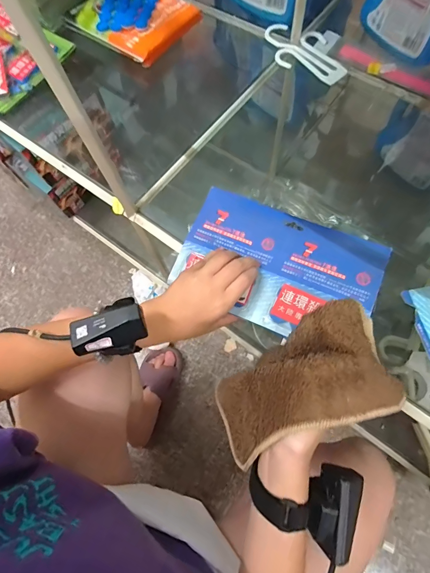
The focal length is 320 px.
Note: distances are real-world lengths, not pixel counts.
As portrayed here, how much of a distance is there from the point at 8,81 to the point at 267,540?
0.705 meters

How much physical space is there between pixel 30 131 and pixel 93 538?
0.706 metres

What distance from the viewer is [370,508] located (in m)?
0.458

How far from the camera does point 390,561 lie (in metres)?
0.646

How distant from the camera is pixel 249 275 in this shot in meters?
0.359

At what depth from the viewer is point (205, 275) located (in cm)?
35.0

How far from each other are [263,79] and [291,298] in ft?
1.226

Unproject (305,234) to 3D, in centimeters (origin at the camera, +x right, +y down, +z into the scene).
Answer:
(11.4, -6.5, 40.2)

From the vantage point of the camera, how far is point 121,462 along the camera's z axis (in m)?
0.460

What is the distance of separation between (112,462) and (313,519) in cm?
27.6

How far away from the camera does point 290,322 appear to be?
363mm

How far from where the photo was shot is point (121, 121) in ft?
3.023

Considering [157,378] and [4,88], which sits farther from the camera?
[157,378]

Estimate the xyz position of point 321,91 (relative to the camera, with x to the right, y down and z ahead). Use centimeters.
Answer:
(30.5, -56.2, 92.2)

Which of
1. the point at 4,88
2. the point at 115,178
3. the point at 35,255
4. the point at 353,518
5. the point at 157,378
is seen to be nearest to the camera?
the point at 353,518

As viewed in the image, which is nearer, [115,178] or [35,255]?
[115,178]

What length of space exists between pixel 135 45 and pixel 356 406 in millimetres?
598

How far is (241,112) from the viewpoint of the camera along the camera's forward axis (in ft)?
2.500

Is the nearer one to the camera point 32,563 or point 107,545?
point 32,563

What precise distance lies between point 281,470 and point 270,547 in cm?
6.9

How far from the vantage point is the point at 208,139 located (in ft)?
1.567

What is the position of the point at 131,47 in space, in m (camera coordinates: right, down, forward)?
(-0.133, -0.384, 0.515)

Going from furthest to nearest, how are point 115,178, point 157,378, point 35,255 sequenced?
point 35,255 → point 157,378 → point 115,178
